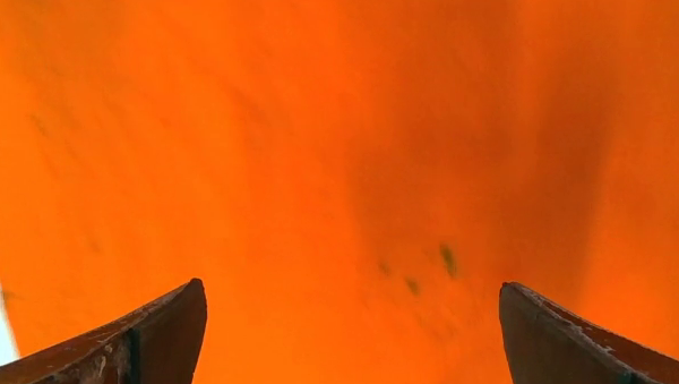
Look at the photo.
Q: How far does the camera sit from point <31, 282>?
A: 336mm
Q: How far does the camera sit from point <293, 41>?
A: 217mm
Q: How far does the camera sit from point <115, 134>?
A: 273mm
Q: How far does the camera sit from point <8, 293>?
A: 352mm
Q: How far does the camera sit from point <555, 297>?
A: 180mm
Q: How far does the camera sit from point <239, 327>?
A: 243mm
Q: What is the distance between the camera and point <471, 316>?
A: 195mm
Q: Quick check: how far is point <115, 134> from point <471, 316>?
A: 208mm
